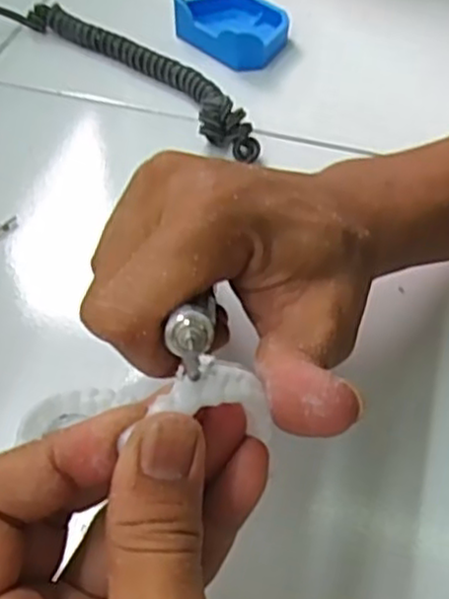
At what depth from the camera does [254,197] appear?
23.3 cm

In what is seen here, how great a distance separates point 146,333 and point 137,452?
0.051 metres

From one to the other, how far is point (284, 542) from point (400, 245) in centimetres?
12.8

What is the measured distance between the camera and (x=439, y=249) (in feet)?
1.019

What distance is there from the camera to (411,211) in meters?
0.284

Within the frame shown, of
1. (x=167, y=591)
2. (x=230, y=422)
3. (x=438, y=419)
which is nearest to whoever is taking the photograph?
(x=167, y=591)

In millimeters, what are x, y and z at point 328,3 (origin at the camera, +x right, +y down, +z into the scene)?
(78, -222, 550)

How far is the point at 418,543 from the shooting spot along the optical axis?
11.08 inches

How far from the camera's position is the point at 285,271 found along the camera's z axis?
238 mm

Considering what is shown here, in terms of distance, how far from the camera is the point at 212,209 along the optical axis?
0.223 meters

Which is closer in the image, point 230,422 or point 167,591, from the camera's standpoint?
point 167,591

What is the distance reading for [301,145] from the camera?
17.34 inches

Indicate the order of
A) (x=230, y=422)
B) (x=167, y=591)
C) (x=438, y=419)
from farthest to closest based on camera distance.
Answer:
(x=438, y=419) > (x=230, y=422) > (x=167, y=591)

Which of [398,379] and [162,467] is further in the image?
[398,379]

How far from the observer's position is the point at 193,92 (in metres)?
0.462

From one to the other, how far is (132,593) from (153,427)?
39 mm

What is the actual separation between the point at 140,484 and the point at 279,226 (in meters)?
0.102

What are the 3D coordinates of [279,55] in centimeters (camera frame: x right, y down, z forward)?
(3.8, -16.7, 50.2)

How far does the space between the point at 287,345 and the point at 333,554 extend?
0.362 ft

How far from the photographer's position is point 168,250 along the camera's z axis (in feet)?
0.719

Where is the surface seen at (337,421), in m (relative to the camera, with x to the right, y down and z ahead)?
(0.030, 0.033, 0.186)
